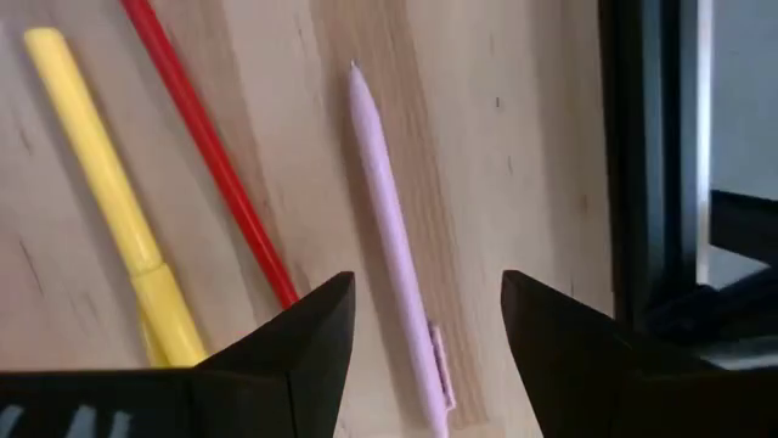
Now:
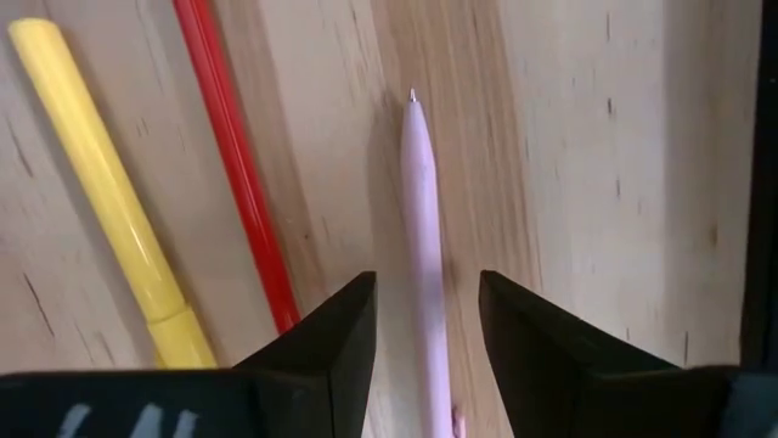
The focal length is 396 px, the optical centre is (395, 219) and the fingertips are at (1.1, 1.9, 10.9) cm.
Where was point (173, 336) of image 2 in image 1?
[151, 287]
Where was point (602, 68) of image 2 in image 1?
[489, 71]
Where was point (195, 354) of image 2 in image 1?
[170, 303]
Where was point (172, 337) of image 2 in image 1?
[150, 288]
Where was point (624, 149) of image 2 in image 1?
[510, 134]
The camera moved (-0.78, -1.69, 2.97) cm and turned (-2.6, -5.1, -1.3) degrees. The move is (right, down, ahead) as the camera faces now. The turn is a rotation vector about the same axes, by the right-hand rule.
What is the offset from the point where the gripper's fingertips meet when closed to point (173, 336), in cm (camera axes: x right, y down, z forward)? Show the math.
Match in image 1: (151, 287)
Lens distortion: small
Corrected for the turn = (151, 287) rotated by (2.6, 5.1, 1.3) degrees = (197, 261)
Parallax in y = 261 − 336 = -75 px
Pixels from centre = 261 − 219 = 42 px
Depth = (focal length × move down − pixels from centre × move ahead) / parallax = (396 × (-1.69) − 42 × 2.97) / (-75) = (-669.24 − 124.74) / (-75) = -793.98 / (-75) = 10.6 cm
Right of the camera = (x − centre x) × depth / focal length = (173 − 395) × 10.6 / 396 = -5.9 cm
Down from the camera = (y − centre y) × depth / focal length = (336 − 219) × 10.6 / 396 = 3.1 cm
Offset = (right, down, depth) − fingertips = (-5.9, 3.1, 10.6) − (1.1, 1.9, 10.9) = (-7.0, 1.2, -0.3) cm
If I closed now, would that point be between the fingertips? no
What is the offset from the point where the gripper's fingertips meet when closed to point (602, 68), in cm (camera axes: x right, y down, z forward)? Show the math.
Match in image 1: (489, 71)
Lens distortion: small
Corrected for the turn = (489, 71) rotated by (2.6, 5.1, 1.3) degrees = (533, 49)
Parallax in x = 533 − 602 = -69 px
Pixels from centre = 533 − 395 = 138 px
Depth = (focal length × move right − pixels from centre × move ahead) / parallax = (396 × (-0.78) − 138 × 2.97) / (-69) = (-308.88 − 409.86) / (-69) = -718.74 / (-69) = 10.4 cm
Right of the camera = (x − centre x) × depth / focal length = (602 − 395) × 10.4 / 396 = 5.4 cm
Down from the camera = (y − centre y) × depth / focal length = (68 − 219) × 10.4 / 396 = -4.0 cm
Offset = (right, down, depth) − fingertips = (5.4, -4.0, 10.4) − (1.1, 1.9, 10.9) = (4.3, -5.9, -0.5) cm
If I closed now, would that point be between the fingertips? no
